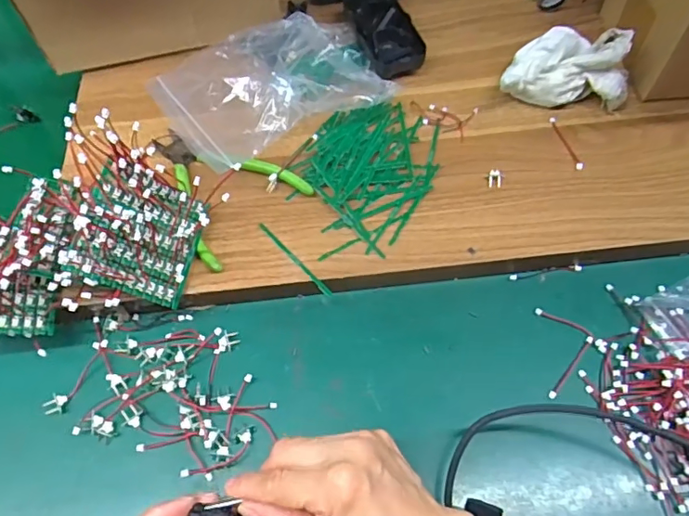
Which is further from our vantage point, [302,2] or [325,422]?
[302,2]

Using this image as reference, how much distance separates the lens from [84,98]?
509 mm

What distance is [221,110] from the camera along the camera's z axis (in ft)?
1.560

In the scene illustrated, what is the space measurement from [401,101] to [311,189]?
0.425ft

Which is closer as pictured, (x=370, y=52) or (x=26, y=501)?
(x=26, y=501)

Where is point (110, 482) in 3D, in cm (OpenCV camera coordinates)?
(-16.1, 15.4, 36.0)

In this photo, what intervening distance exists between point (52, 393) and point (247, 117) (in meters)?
0.270

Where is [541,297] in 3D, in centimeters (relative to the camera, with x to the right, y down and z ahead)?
(15.5, 3.1, 41.2)

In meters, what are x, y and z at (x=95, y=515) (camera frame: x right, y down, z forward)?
(-0.167, 0.172, 0.351)

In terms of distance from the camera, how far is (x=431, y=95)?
19.00 inches

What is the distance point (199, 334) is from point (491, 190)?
0.261 metres

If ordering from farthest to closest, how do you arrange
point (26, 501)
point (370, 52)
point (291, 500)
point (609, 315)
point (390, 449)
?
point (370, 52), point (609, 315), point (26, 501), point (390, 449), point (291, 500)

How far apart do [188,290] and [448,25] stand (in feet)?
1.202

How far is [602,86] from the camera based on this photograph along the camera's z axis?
0.447m

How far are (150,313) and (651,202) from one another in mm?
414

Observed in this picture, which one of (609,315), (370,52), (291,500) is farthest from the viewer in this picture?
(370,52)

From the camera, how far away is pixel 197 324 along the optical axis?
41.2 cm

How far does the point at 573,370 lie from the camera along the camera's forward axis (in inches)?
15.15

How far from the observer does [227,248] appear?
415 millimetres

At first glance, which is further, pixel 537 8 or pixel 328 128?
pixel 537 8

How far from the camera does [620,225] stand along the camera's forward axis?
416 millimetres

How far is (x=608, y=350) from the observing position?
1.274 feet

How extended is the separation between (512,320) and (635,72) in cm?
25.6
